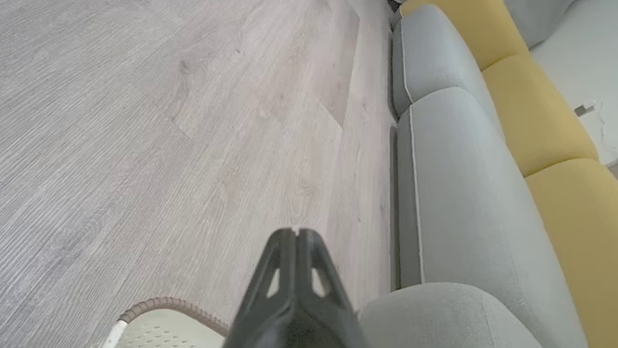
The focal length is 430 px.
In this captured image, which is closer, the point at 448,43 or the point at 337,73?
the point at 337,73

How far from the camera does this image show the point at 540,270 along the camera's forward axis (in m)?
1.063

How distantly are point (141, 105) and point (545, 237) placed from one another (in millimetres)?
1290

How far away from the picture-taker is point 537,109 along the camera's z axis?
216.1 cm

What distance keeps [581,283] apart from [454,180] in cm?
61.0

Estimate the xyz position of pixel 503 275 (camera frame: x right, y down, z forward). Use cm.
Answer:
(44.1, 23.0, 95.2)

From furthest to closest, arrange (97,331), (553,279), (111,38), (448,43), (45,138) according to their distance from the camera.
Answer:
(448,43) > (553,279) > (111,38) > (45,138) > (97,331)

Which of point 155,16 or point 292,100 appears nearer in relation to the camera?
point 155,16

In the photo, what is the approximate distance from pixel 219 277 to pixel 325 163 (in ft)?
1.874

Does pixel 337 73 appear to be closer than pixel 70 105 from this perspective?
No

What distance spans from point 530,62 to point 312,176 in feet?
7.055

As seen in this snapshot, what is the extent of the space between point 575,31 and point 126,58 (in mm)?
3236

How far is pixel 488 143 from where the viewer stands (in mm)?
1426

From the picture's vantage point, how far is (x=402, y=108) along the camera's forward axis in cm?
191.2

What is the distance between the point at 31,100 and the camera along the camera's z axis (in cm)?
58.3

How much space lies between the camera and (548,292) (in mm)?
1008

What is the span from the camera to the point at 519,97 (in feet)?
7.677

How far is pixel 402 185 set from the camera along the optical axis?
1440 millimetres

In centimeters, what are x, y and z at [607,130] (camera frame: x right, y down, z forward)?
(154.1, -22.4, 217.7)

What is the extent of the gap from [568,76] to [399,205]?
200.8cm

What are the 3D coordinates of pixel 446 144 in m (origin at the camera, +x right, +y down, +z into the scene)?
(0.462, -0.099, 1.439)

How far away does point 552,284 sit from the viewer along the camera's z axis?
1.103m

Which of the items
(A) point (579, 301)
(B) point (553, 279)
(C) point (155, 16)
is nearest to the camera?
(C) point (155, 16)
